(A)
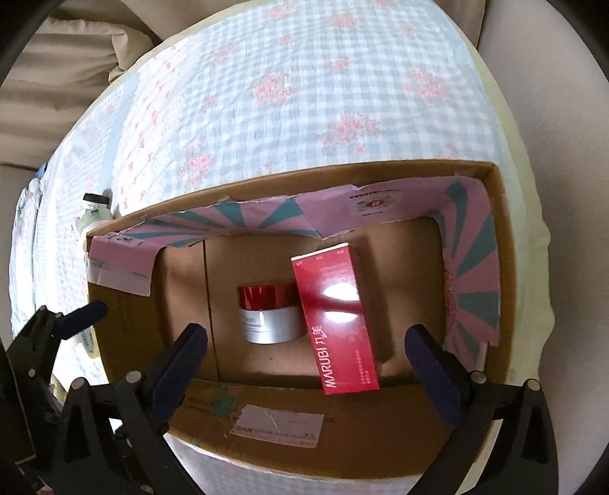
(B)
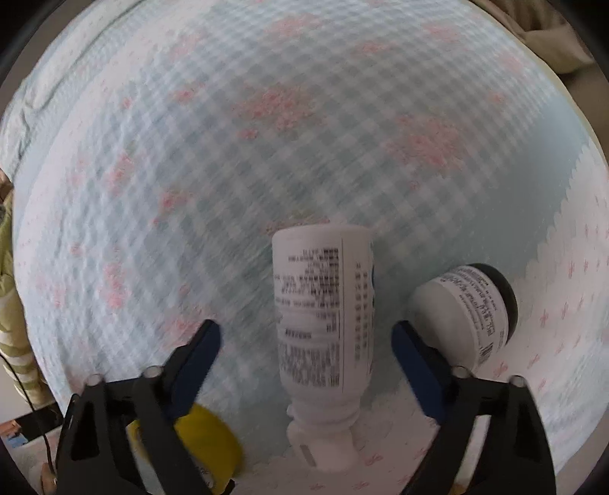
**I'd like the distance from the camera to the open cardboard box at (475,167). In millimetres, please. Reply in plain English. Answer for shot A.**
The distance between the lens and the open cardboard box at (475,167) is 78 millimetres.

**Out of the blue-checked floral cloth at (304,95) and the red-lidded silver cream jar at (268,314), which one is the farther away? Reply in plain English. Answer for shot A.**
Of the two, the blue-checked floral cloth at (304,95) and the red-lidded silver cream jar at (268,314), the farther is the blue-checked floral cloth.

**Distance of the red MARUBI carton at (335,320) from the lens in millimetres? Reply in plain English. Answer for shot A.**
The distance between the lens and the red MARUBI carton at (335,320) is 145 millimetres.

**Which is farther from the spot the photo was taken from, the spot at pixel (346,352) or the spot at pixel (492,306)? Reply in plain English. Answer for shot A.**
Looking at the spot at pixel (346,352) and the spot at pixel (492,306), the one further back is the spot at pixel (346,352).

